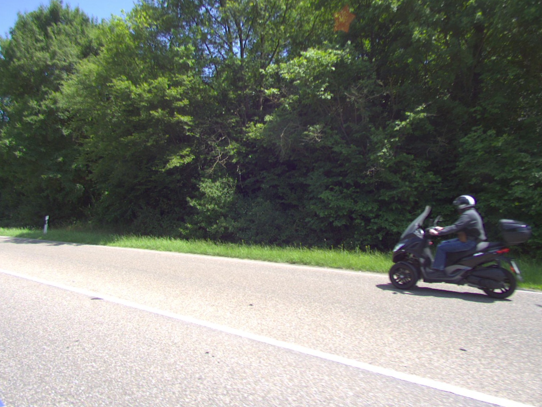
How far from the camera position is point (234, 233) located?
14.3 meters

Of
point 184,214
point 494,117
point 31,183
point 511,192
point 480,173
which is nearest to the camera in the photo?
point 511,192

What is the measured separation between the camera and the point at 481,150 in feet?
37.9

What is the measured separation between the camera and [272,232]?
14.0m

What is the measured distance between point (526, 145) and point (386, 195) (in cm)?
430

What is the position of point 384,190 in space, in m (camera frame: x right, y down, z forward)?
(3.98, -0.43, 12.79)

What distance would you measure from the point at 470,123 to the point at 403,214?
13.6ft

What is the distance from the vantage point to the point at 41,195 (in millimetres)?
25298

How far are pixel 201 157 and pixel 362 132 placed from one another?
9669 mm

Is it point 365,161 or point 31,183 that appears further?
point 31,183

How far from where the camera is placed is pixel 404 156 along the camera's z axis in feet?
38.2

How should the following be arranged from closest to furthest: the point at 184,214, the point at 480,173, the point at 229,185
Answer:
the point at 480,173 < the point at 229,185 < the point at 184,214

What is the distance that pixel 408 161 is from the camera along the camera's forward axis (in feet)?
42.1

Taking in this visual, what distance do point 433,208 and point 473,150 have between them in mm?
2307

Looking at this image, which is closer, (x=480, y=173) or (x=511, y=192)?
(x=511, y=192)

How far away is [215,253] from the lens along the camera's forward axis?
1117cm

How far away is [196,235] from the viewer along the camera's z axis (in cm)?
1596

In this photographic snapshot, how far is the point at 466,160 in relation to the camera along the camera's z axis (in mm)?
12756

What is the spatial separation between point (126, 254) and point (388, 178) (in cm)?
923

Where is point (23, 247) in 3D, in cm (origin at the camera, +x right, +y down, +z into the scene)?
(-987, 171, 1380)

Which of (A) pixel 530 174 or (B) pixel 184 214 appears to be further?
(B) pixel 184 214

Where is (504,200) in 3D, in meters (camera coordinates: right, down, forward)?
(6.75, -0.07, 10.69)

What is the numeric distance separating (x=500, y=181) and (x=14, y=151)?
26.2 metres
